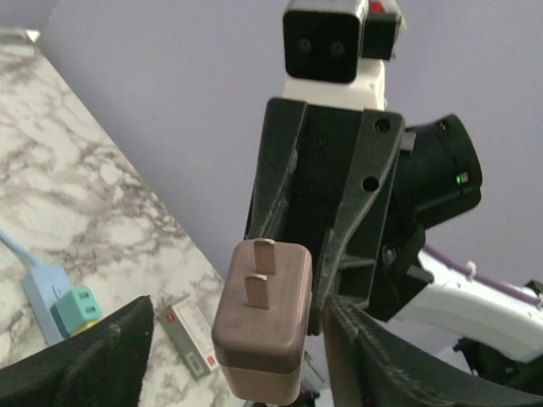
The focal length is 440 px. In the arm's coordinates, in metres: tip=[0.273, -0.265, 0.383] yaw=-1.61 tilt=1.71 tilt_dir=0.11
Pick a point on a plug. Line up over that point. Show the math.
Plug: at (262, 312)
Spot straight below the gripper: (237, 304)
Error right in the picture: about -0.002 m
Error up in the picture: about -0.014 m
Picture right, in the arm's axes = (cos(yaw), sin(yaw)) = (cos(-1.61), sin(-1.61)) = (-0.039, -0.999)
Picture up, in the arm's axes = (-sin(yaw), cos(yaw)) = (0.999, -0.039)
Move = error right * picture right + error up * picture up = -0.002 * (-0.039, -0.999) + (-0.014) * (0.999, -0.039) = (-0.014, 0.003) m
New position = tip + move = (0.273, -0.265) + (-0.014, 0.003) = (0.259, -0.262) m
Distance to move = sqrt((-0.014)^2 + 0.003^2) = 0.014 m
Lined up already (within 0.02 m)? 0.014 < 0.02, so yes
